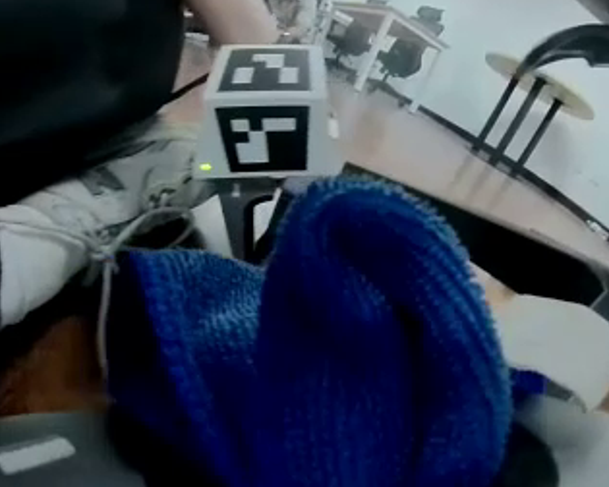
Which is the far one, point (155, 134) or point (221, 161)? Answer: point (155, 134)
From the camera's point of view, which is nearer: point (244, 126) or point (418, 109)? Answer: point (244, 126)
Out of point (275, 126) and point (519, 134), which is closer in? Answer: point (275, 126)
Find the distance between point (590, 296) and the camera. [centimetres] Answer: 15
